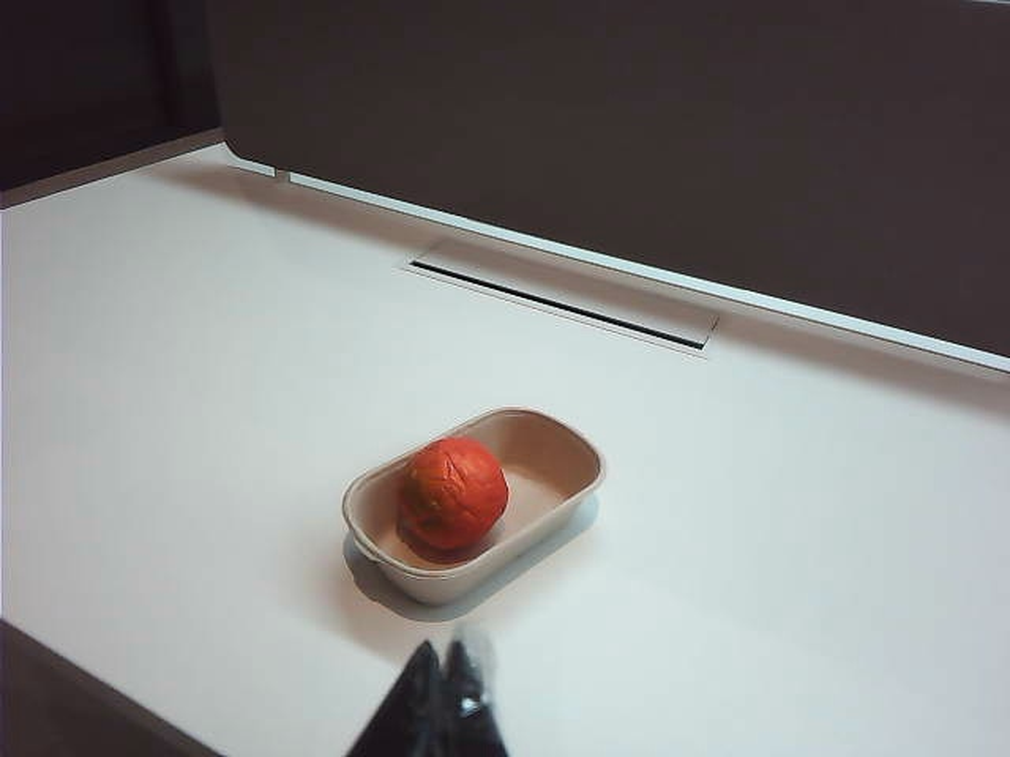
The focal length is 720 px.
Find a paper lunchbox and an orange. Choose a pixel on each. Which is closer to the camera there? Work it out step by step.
Paper lunchbox: pixel (556, 443), depth ≈ 56.0 cm
Orange: pixel (453, 494), depth ≈ 46.1 cm
Depths: 46.1 < 56.0
Closer: orange
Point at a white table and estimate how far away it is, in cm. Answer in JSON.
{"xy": [191, 396], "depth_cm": 63.2}
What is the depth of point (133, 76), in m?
2.411
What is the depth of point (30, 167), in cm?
229.1
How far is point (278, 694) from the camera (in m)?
0.408
